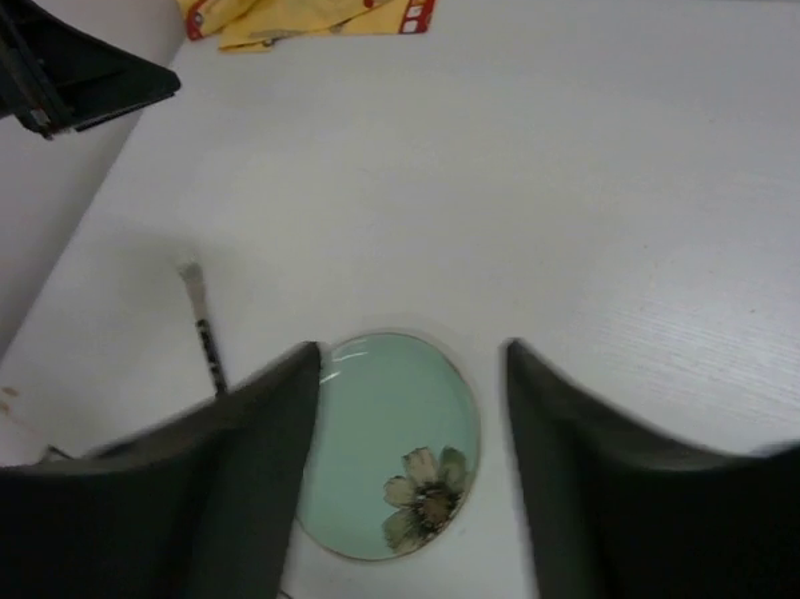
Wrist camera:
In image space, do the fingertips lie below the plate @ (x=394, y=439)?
no
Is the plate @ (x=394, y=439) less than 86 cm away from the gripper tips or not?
yes
